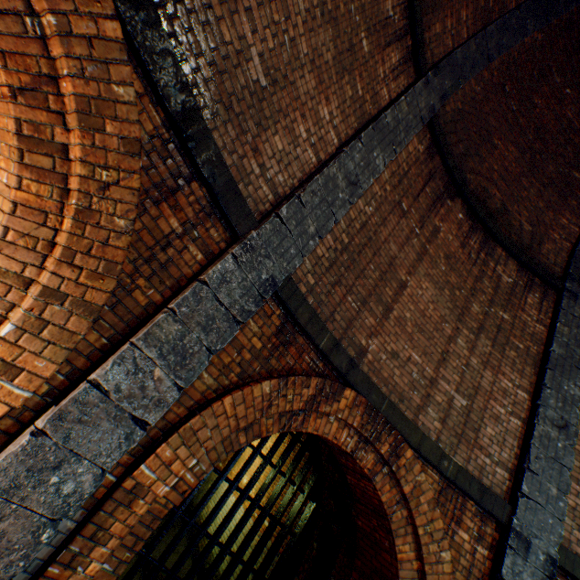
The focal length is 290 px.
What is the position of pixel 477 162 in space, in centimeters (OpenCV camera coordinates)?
(438, -298, 684)

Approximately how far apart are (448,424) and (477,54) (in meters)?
7.43

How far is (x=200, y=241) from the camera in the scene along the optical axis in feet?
9.31

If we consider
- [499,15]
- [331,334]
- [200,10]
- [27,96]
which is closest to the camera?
[27,96]

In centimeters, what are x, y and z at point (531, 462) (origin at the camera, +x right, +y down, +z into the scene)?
(372, 267, 453)

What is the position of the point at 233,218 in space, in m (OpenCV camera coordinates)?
(-0.57, -0.72, 2.94)

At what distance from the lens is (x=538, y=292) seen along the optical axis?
6.43m

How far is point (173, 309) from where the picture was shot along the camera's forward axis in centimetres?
255

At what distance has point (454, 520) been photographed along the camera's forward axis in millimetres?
4135

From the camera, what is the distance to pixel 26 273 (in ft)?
6.45

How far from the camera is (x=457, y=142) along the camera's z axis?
21.3 ft

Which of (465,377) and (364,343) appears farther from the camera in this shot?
(465,377)

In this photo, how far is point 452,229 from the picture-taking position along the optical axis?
6.02m

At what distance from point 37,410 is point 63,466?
0.44 m

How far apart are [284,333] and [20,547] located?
2.66 m

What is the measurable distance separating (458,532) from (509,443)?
1.68 meters

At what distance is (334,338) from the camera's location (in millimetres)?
3930

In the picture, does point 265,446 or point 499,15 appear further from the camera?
point 265,446

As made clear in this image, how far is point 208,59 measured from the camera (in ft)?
8.36

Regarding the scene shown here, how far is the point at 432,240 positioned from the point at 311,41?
386 centimetres

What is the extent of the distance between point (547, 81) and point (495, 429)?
843cm

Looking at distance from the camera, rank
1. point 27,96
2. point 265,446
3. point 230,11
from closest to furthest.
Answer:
point 27,96 → point 230,11 → point 265,446

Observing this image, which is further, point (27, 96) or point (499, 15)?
point (499, 15)
